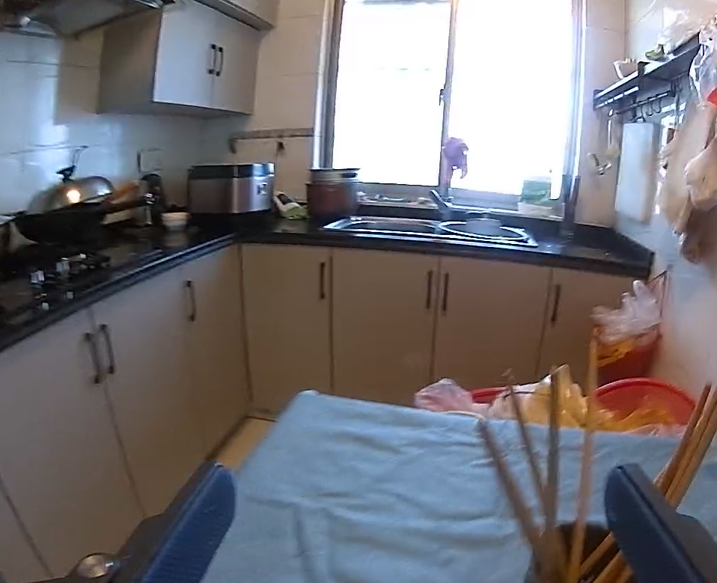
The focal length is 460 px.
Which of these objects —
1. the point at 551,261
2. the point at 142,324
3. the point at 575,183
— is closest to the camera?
the point at 142,324

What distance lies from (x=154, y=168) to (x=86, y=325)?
1.12 meters

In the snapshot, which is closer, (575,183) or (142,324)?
(142,324)

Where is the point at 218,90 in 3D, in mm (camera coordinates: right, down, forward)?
(-600, -843, 1738)

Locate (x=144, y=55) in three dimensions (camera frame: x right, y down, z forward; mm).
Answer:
(-763, -822, 1322)

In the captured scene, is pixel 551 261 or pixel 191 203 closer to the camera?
pixel 551 261

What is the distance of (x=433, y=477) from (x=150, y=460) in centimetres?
102.8

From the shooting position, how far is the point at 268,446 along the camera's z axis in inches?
20.33

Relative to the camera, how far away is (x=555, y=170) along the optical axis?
183.9 centimetres

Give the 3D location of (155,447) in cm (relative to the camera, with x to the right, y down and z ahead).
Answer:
(-60.9, 43.7, 120.2)

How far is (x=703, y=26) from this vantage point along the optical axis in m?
0.65

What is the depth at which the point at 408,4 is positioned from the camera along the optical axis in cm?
185.6

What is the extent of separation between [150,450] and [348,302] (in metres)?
0.81

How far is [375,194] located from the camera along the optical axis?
2.10 m

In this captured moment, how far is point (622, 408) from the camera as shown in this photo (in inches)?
34.77

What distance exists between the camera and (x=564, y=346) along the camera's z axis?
1.41 m

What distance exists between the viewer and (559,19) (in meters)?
1.67

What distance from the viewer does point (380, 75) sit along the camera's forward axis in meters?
1.98

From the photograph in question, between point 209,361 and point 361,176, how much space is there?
3.650 ft

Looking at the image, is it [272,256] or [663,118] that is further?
[272,256]

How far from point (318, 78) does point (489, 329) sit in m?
1.35

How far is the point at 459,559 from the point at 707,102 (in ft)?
3.05

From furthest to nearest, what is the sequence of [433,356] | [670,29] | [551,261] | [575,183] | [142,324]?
[575,183], [433,356], [551,261], [142,324], [670,29]
